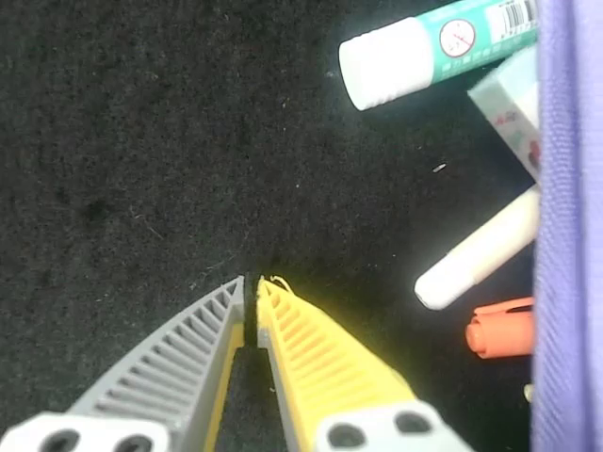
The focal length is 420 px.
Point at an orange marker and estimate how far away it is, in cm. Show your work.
Pixel: (500, 329)
Edge pixels: (498, 302), (503, 357)
Size in pixels = √((503 − 498)² + (357 − 302)²) = 55 px
True size ≈ 1.8 cm
Distance from the camera = focal length × true size ÷ size in pixels = 420 × 1.8 ÷ 55 = 13.7 cm
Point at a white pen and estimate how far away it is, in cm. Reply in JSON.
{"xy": [480, 250], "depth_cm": 13.9}
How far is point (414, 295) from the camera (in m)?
0.148
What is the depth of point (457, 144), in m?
0.153
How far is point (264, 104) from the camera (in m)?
0.157
